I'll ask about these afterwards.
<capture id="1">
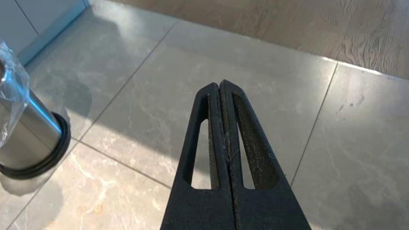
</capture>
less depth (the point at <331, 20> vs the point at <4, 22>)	the point at <4, 22>
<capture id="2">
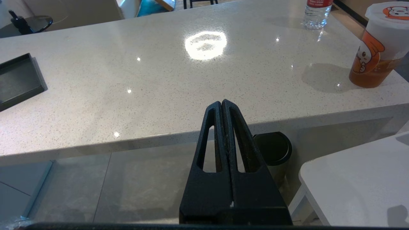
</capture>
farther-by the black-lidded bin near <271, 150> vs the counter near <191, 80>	43.8 cm
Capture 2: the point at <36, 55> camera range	68.2 cm
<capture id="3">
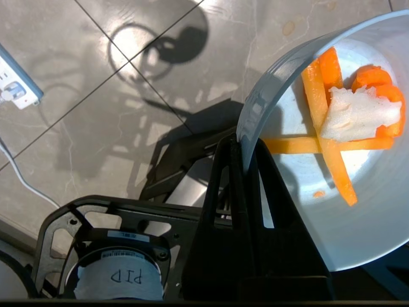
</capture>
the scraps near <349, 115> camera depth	11.8 cm
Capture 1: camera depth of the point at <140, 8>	120.3 cm
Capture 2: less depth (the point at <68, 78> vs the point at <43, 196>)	the point at <68, 78>
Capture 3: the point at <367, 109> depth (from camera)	11.8 cm
